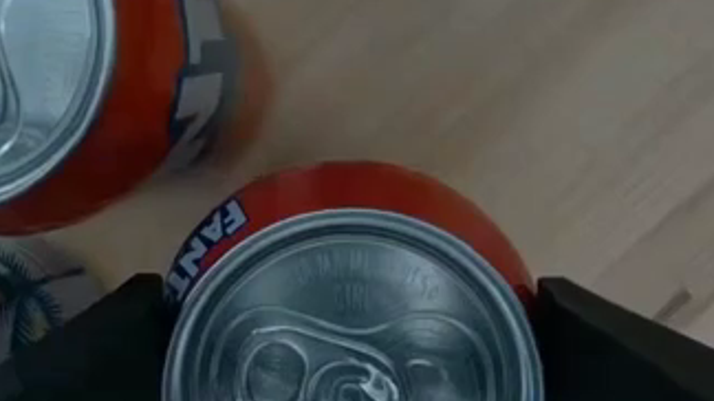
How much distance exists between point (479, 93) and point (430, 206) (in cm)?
12.0

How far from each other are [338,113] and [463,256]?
4.97 inches

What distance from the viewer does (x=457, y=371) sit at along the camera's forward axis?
91mm

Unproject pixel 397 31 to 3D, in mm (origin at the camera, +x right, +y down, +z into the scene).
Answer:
(11, -49, 207)

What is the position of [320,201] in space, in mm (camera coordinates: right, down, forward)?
(-5, 0, 92)

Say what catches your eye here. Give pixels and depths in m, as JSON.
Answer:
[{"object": "orange can", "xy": [351, 375], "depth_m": 0.090}]

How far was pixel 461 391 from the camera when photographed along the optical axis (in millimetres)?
91

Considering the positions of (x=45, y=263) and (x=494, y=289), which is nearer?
(x=494, y=289)

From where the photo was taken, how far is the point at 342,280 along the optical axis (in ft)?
0.295

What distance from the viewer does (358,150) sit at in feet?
0.692

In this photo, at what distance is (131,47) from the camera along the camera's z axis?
9.4 cm

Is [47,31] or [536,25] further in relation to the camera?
[536,25]

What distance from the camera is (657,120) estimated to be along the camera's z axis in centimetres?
20.9

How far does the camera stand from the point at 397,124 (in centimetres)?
21.0

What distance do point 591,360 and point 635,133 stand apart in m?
0.133

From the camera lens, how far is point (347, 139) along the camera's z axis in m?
0.211
